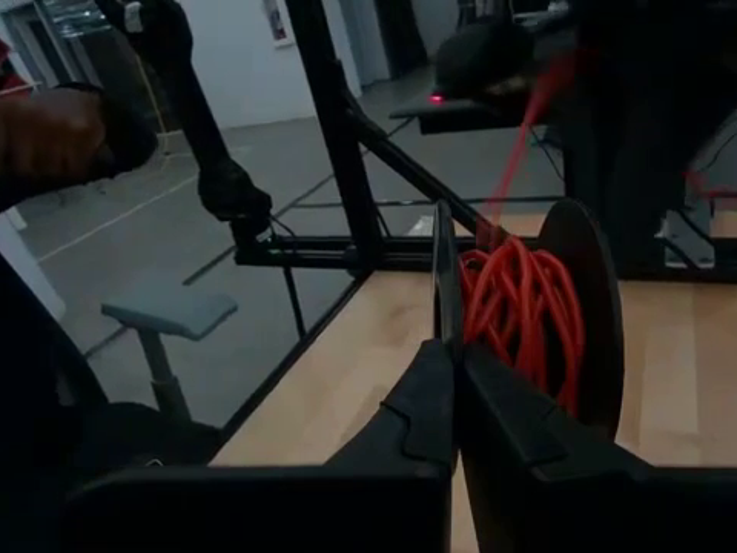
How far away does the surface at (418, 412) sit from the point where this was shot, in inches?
2.8 in
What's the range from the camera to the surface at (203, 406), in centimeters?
189.9 cm
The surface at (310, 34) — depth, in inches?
23.6 in
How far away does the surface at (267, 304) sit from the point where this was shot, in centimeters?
242.7 cm
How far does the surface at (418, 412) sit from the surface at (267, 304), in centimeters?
240.9 cm
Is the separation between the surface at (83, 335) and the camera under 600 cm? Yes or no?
yes
